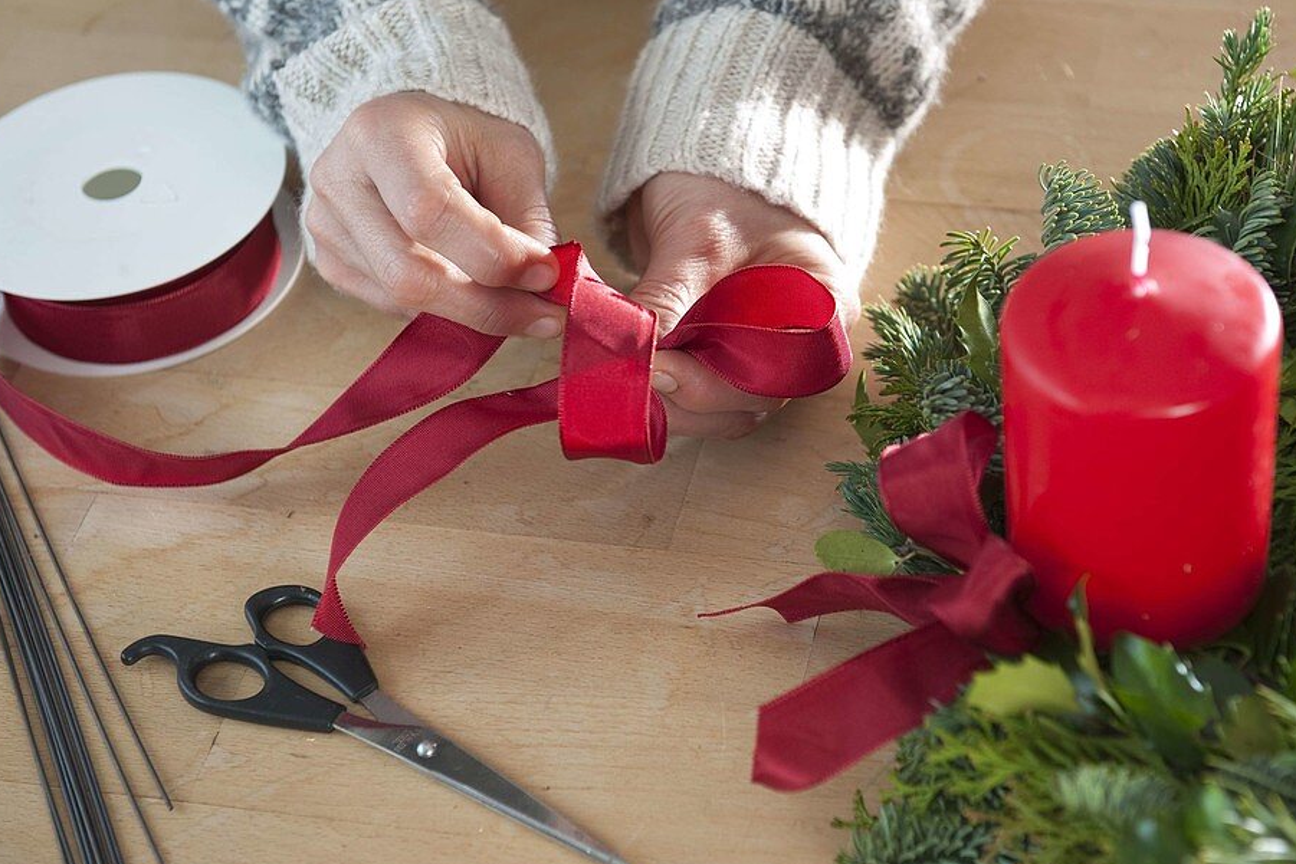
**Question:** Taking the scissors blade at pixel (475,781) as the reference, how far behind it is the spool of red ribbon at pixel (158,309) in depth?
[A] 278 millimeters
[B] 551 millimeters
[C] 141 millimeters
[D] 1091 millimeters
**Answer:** [C] 141 millimeters

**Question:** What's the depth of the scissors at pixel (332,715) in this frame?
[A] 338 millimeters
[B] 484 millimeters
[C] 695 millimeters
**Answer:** [C] 695 millimeters

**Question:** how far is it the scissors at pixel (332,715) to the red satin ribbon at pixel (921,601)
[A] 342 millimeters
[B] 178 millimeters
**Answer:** [B] 178 millimeters

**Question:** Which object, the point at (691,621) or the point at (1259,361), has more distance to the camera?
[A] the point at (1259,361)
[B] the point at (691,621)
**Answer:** [B] the point at (691,621)

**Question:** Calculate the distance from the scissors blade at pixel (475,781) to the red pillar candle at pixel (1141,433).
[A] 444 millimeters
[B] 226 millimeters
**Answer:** [B] 226 millimeters

